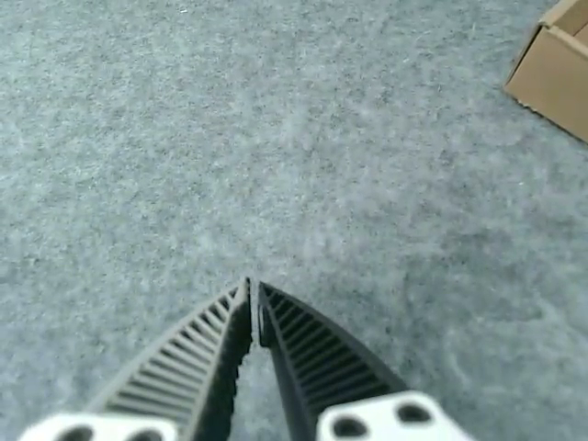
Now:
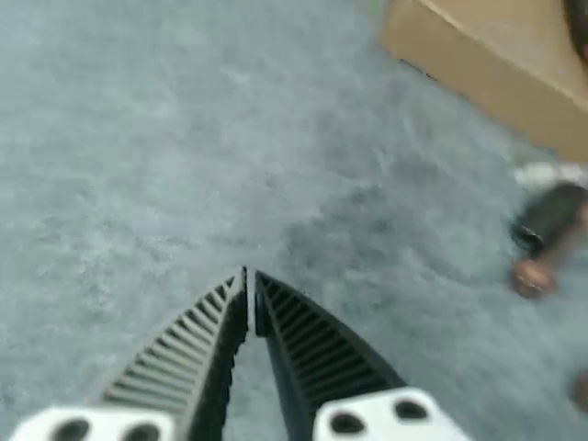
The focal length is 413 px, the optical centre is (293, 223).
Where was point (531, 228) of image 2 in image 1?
out of view
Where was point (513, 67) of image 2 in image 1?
out of view
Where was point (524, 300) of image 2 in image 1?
out of view
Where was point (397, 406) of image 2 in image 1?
on the gripper
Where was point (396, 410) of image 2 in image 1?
on the gripper
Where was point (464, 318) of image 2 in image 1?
out of view
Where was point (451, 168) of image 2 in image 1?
out of view
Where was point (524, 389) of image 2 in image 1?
out of view
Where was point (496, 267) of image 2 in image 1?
out of view
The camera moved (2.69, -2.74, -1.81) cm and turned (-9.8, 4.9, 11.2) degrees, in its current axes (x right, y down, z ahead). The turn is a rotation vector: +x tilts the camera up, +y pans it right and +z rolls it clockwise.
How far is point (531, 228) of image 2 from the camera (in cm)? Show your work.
Same point in image 1: out of view, so can't triangulate
Estimated depth ≈ 18.0 cm
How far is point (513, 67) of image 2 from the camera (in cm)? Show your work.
Same point in image 1: out of view, so can't triangulate
Estimated depth ≈ 19.1 cm
